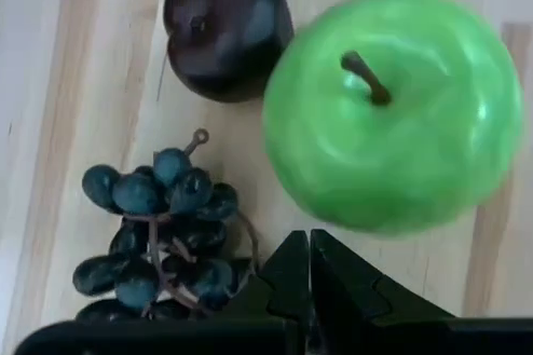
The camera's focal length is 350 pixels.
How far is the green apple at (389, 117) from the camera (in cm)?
10.0
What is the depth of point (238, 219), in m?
0.17
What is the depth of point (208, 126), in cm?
18.4
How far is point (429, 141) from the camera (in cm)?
9.1
